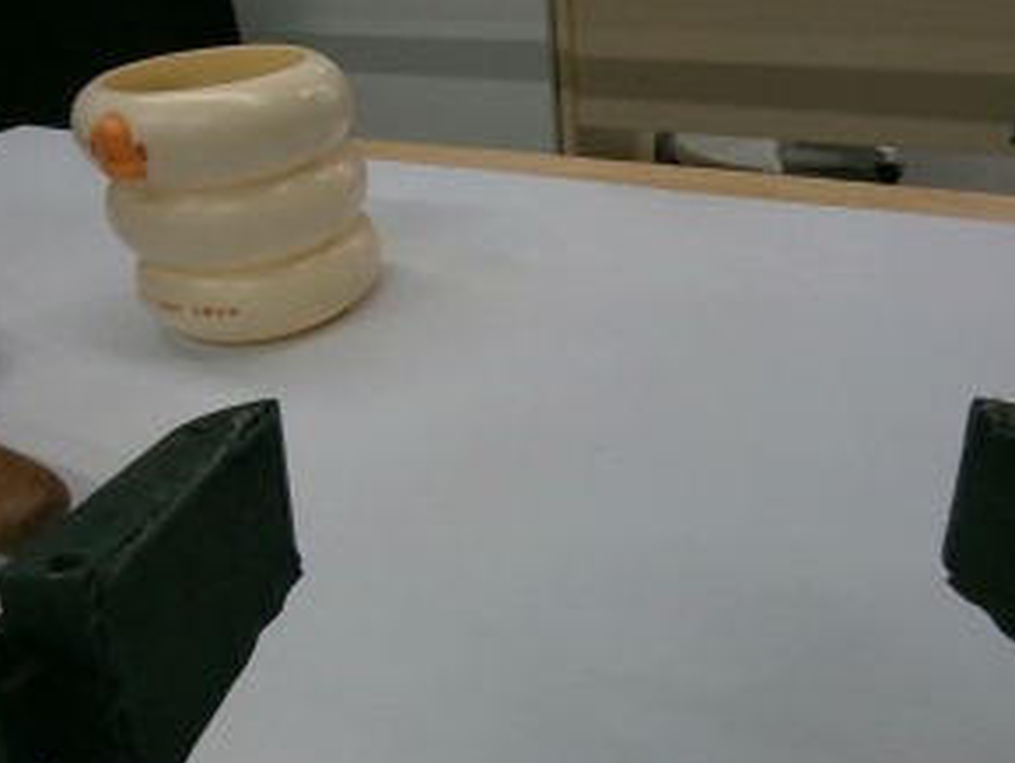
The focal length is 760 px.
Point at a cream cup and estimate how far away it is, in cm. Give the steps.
Location: (204, 117)
Endpoints: (76, 134), (350, 100)
Size in pixels = sqrt((350 - 76)^2 + (134 - 100)^2) = 276 px
Actual size: about 9.6 cm
Distance from the camera = focal length * actual size / size in pixels = 760 * 9.6 / 276 = 26.4 cm
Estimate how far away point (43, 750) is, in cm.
6.3
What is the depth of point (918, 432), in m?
0.243
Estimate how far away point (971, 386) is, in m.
0.260
